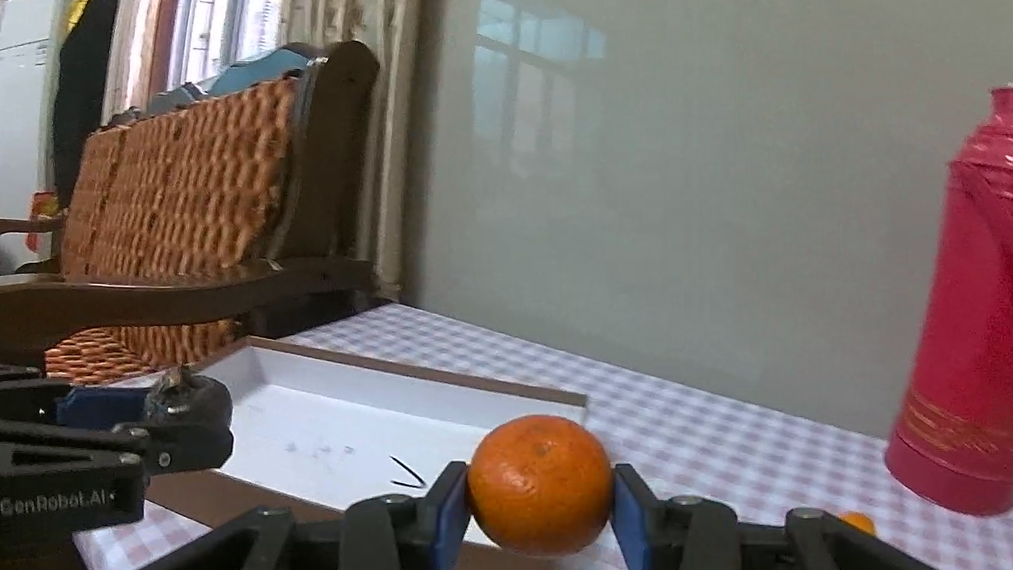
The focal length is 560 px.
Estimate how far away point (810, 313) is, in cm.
56.6
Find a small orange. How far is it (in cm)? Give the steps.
Position in the image: (540, 475)
Edges: (468, 485), (612, 485)
Apparent size = 612 - 468 = 144 px
Physical size: about 3.4 cm
Distance from the camera = focal length * physical size / apparent size = 560 * 3.4 / 144 = 13.2 cm
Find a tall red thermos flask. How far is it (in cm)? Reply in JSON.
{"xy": [960, 442], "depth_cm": 37.0}
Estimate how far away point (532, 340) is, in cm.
77.6
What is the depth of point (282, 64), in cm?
79.9
